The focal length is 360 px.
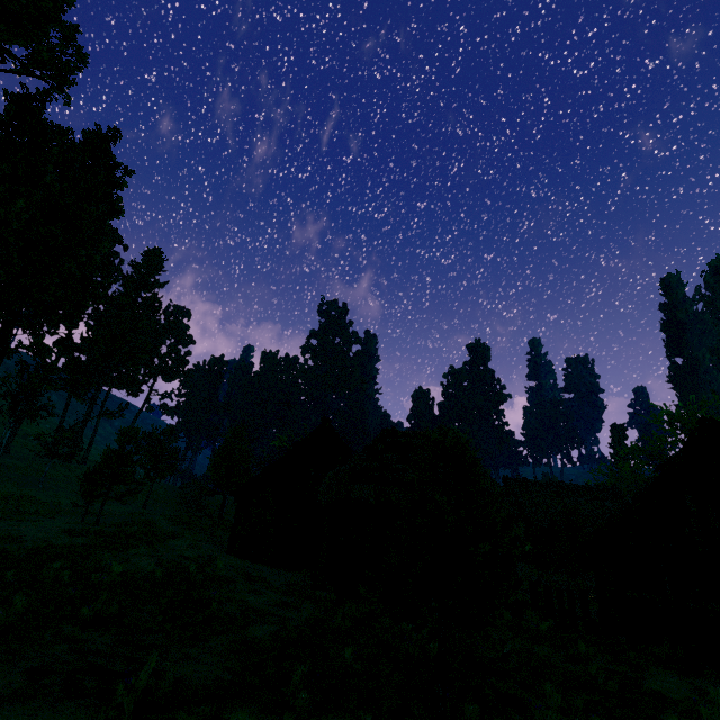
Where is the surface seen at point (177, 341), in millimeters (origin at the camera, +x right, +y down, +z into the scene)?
(-34309, -3484, 67562)

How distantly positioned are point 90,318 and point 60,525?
40302mm

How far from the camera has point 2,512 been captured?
969 inches

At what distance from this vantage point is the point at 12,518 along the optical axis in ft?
72.6

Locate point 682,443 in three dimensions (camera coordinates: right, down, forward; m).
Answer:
(30.16, 7.84, 33.69)

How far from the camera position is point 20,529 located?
14680 millimetres

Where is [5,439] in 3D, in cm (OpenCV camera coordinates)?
(-3611, 807, 3662)

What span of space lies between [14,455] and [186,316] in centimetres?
3336

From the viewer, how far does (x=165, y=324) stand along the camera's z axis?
6469cm

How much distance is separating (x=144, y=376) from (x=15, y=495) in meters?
26.5

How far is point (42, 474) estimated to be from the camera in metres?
36.7

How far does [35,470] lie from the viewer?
36.8m

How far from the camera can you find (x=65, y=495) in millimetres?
32938

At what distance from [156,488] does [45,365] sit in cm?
2335

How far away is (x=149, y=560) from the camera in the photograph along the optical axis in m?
11.6

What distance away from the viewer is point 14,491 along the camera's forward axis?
1136 inches

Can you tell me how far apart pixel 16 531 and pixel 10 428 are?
105ft
